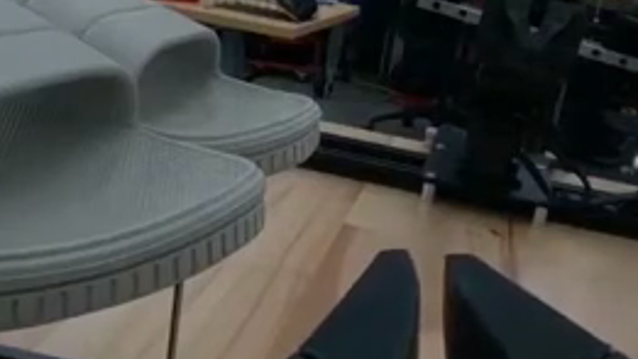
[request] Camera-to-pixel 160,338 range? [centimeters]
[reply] 46.6
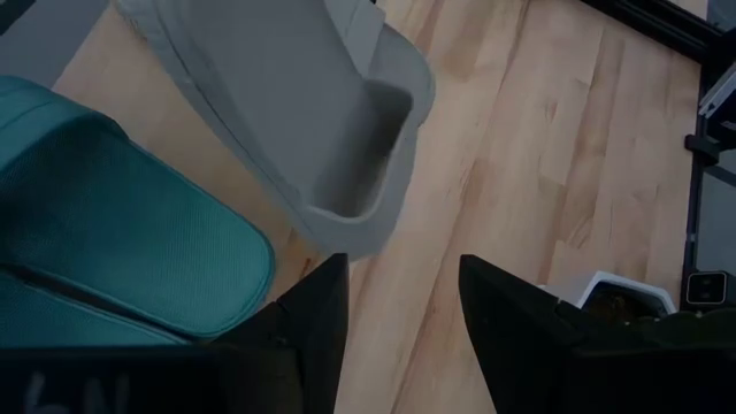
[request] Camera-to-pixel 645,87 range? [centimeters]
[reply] 61.4
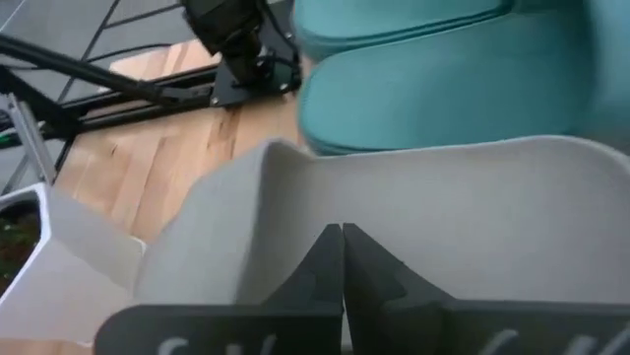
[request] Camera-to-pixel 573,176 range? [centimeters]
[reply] 12.9
